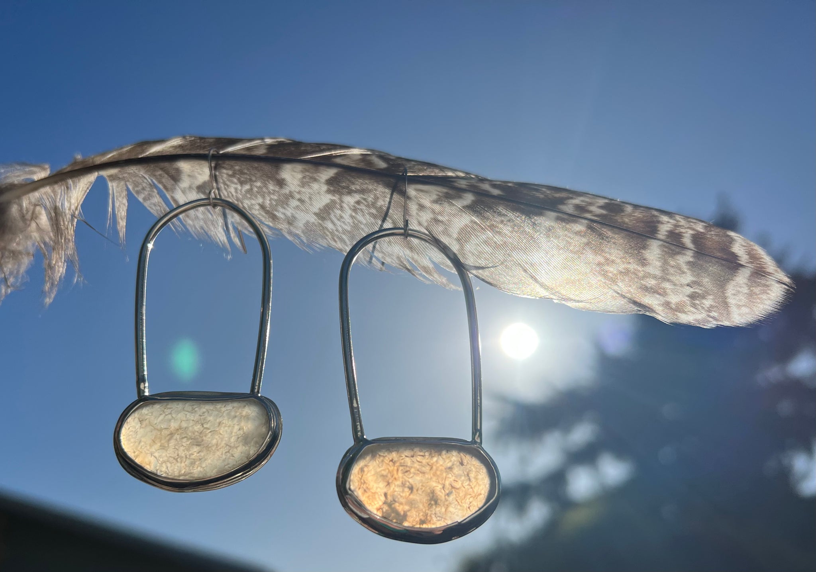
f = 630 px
### distance camera the silver earring at column 415, row 466
3.5 inches

### What distance is the earring hanging from feather at column 199, row 417 from the camera at?
3.7 inches

### How far is it from the earring hanging from feather at column 199, row 417 over to the pale agate stone at column 194, row 436?
0.1 inches

### Pixel column 34, row 208 is how far from the camera?
4.7 inches

### Compare the depth of the arched silver frame at column 456, row 443 and pixel column 4, row 215; which is closer to the camera?
the arched silver frame at column 456, row 443

### What's the distance between pixel column 319, row 178 and pixel column 4, row 215?
2.3 inches

### distance camera pixel column 319, row 178
4.5 inches

### Checking: how far is the pale agate stone at column 194, row 436 from my camera right now?
3.7 inches

